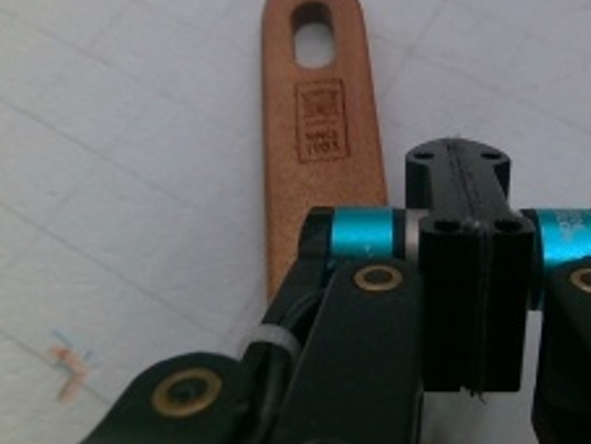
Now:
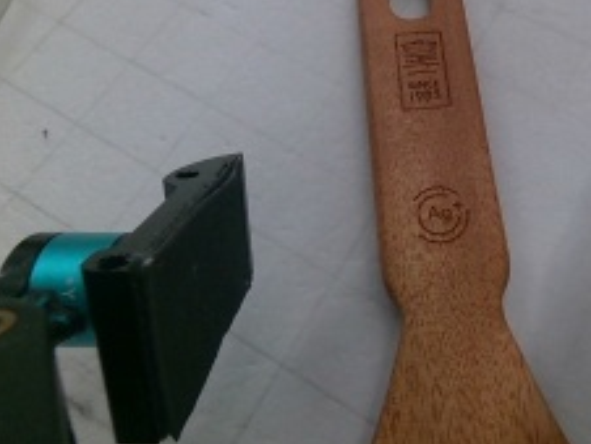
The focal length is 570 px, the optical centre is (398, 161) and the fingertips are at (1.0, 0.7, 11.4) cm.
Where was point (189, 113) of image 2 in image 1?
[82, 167]
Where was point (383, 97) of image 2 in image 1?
[279, 149]
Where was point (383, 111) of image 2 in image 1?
[278, 163]
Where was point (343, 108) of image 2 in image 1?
[244, 160]
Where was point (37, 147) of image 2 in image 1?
out of view
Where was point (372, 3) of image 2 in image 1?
[275, 52]
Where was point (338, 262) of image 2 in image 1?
[229, 323]
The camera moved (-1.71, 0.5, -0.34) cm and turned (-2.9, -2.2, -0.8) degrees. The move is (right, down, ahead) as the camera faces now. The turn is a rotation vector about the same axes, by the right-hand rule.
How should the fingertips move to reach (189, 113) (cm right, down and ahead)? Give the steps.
Match in image 1: (82, 167)
Lens distortion: small
Corrected for the turn = (82, 167) rotated by (2.9, 2.2, 0.8) degrees = (110, 134)
Shift in x = 110 - 189 = -79 px
Pixels from centre = 110 - 398 = -288 px
Depth = (focal length * move right - pixels from centre * move ahead) / shift = (570 * (-1.71) - (-288) * (-0.34)) / (-79) = (-974.7 - 97.92) / (-79) = -1072.62 / (-79) = 13.6 cm
Right of the camera = (x - centre x) * depth / focal length = (189 - 398) * 13.6 / 570 = -5.0 cm
Down from the camera = (y - centre y) * depth / focal length = (113 - 161) * 13.6 / 570 = -1.1 cm
From the fingertips = (right, down, depth) - fingertips = (-5.0, -1.1, 13.6) - (1.0, 0.7, 11.4) = (-6.0, -1.8, 2.2) cm
Between the fingers? no
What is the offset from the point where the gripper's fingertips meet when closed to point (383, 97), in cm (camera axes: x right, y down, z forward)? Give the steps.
Match in image 1: (279, 149)
Lens distortion: small
Corrected for the turn = (279, 149) rotated by (2.9, 2.2, 0.8) degrees = (302, 119)
Shift in x = 302 - 383 = -81 px
Pixels from centre = 302 - 398 = -96 px
Depth = (focal length * move right - pixels from centre * move ahead) / shift = (570 * (-1.71) - (-96) * (-0.34)) / (-81) = (-974.7 - 32.64) / (-81) = -1007.34 / (-81) = 12.4 cm
Right of the camera = (x - centre x) * depth / focal length = (383 - 398) * 12.4 / 570 = -0.3 cm
Down from the camera = (y - centre y) * depth / focal length = (97 - 161) * 12.4 / 570 = -1.4 cm
From the fingertips = (right, down, depth) - fingertips = (-0.3, -1.4, 12.4) - (1.0, 0.7, 11.4) = (-1.3, -2.1, 1.0) cm
Between the fingers? no
